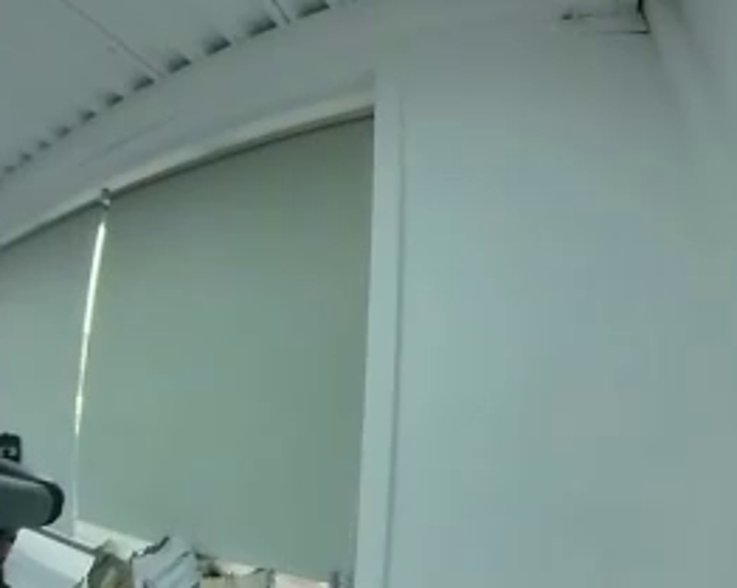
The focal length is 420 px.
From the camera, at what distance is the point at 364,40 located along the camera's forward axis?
5.609 ft

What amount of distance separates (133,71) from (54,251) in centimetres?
127.4

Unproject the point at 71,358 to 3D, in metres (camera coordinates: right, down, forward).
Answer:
(-1.659, 0.300, 2.041)

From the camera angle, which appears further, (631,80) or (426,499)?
(631,80)

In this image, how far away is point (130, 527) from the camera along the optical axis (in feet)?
5.189

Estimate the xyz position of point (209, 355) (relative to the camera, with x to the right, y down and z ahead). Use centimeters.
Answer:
(-67.6, 24.9, 171.6)

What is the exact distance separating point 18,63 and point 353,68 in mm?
1689

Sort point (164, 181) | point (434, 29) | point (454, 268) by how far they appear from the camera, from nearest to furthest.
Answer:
point (454, 268) < point (434, 29) < point (164, 181)

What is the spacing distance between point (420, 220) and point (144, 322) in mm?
1388

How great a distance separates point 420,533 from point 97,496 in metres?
1.659

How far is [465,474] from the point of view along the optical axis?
1131mm

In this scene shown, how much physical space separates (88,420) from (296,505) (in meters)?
1.299

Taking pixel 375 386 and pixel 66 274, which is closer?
pixel 375 386

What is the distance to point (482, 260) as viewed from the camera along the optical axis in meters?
1.325

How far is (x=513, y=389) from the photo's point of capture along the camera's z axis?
117.3 cm

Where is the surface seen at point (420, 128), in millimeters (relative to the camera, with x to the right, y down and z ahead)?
(190, -603, 1552)

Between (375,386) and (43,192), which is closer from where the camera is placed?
(375,386)

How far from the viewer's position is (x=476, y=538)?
106.0cm

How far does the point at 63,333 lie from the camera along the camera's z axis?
2.127m

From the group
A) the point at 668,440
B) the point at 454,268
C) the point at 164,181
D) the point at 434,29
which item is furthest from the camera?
the point at 164,181

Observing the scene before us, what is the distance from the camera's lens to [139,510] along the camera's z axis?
159.6cm

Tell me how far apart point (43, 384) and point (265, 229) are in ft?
5.538

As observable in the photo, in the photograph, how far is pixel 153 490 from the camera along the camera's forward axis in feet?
5.256
